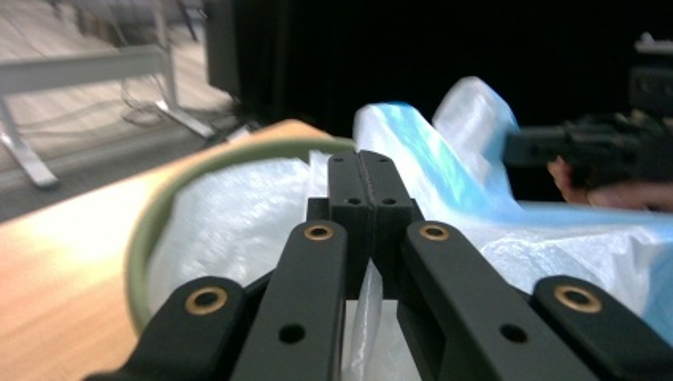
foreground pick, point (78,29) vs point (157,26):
point (157,26)
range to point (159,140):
1.80 m
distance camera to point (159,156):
1.68 m
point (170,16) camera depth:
3.29 m
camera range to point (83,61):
1.56 m
